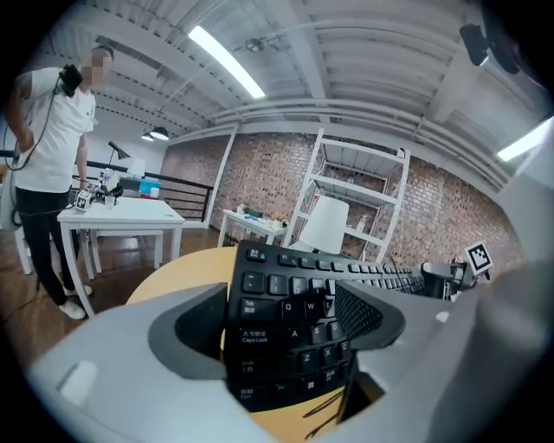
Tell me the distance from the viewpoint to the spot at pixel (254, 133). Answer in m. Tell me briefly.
Depth: 2.50 m.
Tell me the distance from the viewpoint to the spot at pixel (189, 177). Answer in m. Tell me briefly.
Depth: 3.51 m.
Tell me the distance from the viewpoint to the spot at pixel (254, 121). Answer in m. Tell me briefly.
Depth: 2.50 m.
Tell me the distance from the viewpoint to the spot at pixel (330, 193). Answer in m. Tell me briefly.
Depth: 1.82 m.
